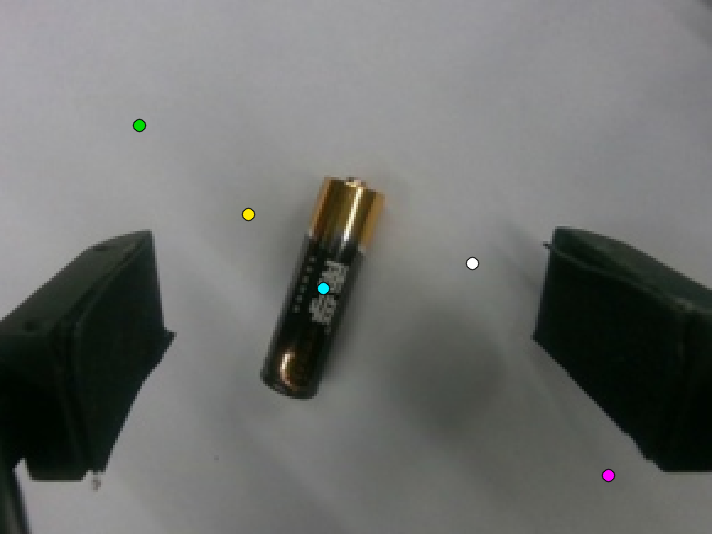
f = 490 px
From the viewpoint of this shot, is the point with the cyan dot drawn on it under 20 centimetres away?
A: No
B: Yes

B

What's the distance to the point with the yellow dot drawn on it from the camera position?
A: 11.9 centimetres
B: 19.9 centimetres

A

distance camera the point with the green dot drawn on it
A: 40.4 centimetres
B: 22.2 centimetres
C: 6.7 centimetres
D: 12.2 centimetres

D

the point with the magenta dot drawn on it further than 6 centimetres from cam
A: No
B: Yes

B

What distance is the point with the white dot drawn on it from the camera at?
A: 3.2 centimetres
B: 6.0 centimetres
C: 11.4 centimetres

C

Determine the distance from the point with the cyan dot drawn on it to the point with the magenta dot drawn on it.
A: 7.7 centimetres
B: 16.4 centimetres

A

